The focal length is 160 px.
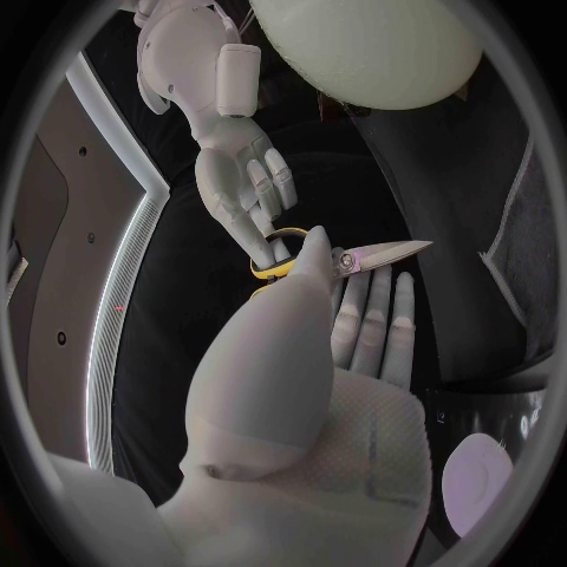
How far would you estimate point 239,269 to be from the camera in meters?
0.625

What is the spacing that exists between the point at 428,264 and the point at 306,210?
54.7 cm

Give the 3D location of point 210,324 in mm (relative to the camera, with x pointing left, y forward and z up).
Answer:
(281, 568, -124)

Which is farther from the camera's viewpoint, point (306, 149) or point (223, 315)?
point (306, 149)

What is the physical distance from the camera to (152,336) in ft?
2.036

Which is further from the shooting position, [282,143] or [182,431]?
[282,143]

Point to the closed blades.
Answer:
(384, 249)

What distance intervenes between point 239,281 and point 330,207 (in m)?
0.438

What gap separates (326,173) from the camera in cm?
69.6

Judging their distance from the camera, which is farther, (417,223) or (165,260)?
(165,260)

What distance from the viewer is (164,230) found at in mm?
920

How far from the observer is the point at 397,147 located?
0.177 m

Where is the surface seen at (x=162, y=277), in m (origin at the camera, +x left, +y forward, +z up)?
(0.685, 0.749, 0.029)

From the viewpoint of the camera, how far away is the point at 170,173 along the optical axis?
1002 millimetres

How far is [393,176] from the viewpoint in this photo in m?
0.212

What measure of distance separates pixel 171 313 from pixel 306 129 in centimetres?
111.4

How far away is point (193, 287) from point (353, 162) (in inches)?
35.99

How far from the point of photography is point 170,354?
560 mm
